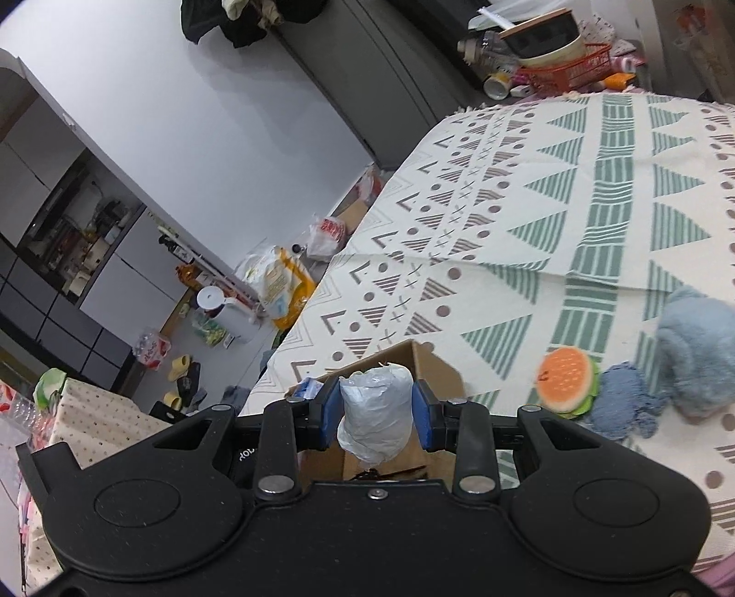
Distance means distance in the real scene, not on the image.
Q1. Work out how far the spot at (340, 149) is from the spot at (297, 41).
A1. 58.3 centimeters

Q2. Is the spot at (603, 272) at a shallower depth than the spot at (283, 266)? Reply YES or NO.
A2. YES

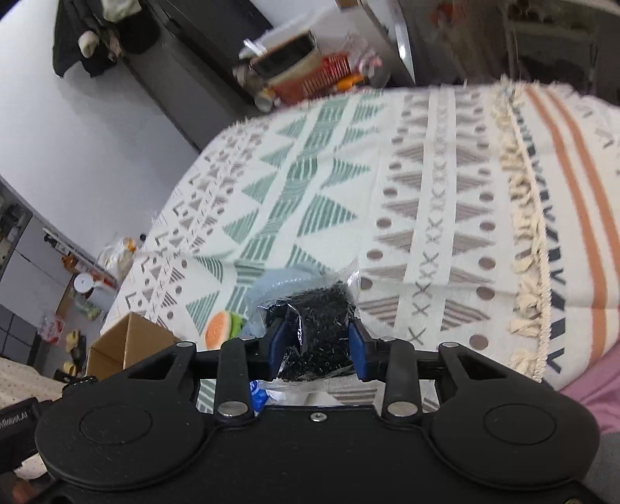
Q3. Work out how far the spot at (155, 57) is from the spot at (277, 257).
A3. 142.6 centimeters

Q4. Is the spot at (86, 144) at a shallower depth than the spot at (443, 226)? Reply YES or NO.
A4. NO

